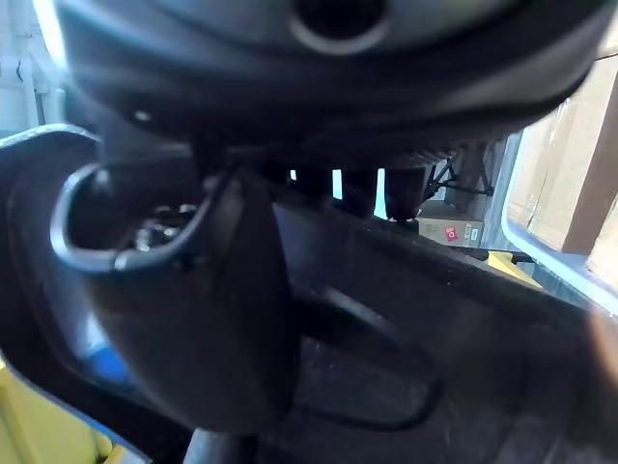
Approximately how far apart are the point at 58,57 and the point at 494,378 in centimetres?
11.6

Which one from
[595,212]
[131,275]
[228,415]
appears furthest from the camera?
[595,212]

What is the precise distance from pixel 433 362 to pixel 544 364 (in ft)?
0.092

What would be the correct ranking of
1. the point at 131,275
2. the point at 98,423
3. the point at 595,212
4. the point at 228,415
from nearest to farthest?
the point at 131,275 < the point at 228,415 < the point at 98,423 < the point at 595,212

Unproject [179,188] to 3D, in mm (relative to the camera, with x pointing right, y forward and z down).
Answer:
(-24, 53, -10)

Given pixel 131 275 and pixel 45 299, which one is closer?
pixel 131 275

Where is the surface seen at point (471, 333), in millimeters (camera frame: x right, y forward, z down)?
(43, 79, 25)

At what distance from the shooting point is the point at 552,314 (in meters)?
0.078

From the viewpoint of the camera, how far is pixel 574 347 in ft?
0.249

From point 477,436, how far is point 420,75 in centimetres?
8.8

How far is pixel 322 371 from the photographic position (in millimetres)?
85

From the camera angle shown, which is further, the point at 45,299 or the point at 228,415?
the point at 45,299

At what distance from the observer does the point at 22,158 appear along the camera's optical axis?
0.104 metres

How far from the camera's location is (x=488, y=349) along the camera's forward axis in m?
0.079

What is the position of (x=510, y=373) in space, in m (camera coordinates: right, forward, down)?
(0.052, 0.078, 0.035)

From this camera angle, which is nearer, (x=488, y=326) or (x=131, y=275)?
(x=131, y=275)

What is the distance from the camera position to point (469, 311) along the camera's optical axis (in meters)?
0.079

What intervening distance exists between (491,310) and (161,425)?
0.118 meters

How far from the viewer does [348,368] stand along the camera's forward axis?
84mm

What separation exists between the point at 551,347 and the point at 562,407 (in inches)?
0.59

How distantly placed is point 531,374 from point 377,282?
4.6 cm

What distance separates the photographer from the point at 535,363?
0.077 meters

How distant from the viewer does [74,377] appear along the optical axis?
11.3 cm
